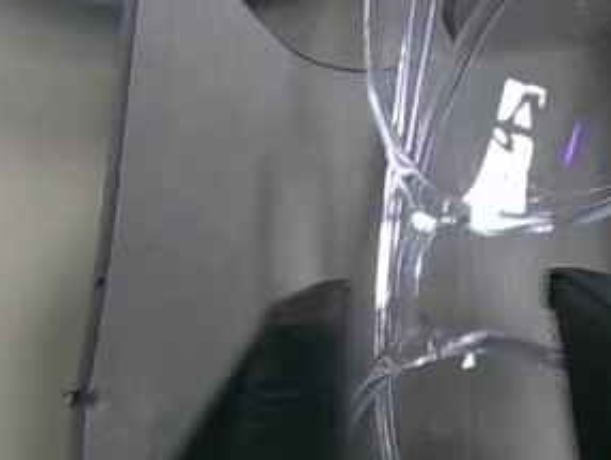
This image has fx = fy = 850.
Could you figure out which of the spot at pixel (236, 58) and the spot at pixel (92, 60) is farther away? the spot at pixel (92, 60)
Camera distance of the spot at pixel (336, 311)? around 95 mm
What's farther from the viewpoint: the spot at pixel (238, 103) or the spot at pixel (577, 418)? the spot at pixel (238, 103)
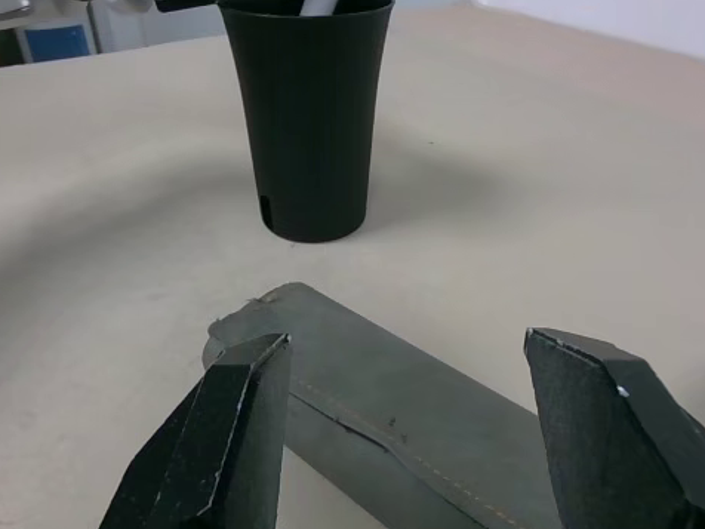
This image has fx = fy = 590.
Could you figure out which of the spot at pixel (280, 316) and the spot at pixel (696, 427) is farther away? the spot at pixel (280, 316)
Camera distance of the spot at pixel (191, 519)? around 60 mm
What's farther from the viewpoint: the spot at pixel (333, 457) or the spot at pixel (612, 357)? the spot at pixel (333, 457)
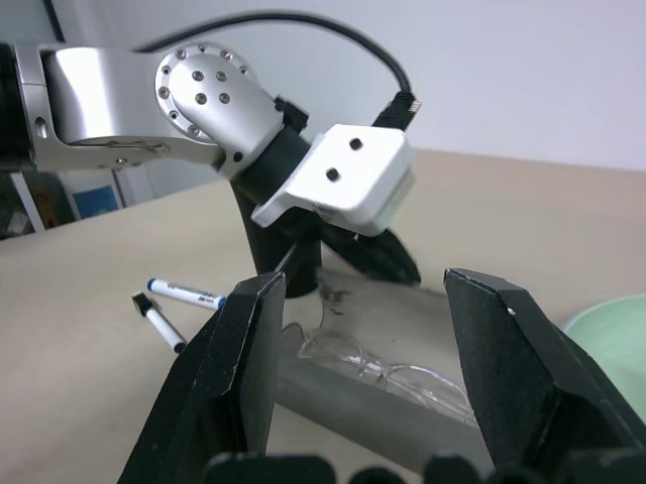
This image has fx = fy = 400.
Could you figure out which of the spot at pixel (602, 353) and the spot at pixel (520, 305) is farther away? the spot at pixel (602, 353)
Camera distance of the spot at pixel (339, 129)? around 191 mm
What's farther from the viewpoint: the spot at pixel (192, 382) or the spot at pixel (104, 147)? the spot at pixel (104, 147)
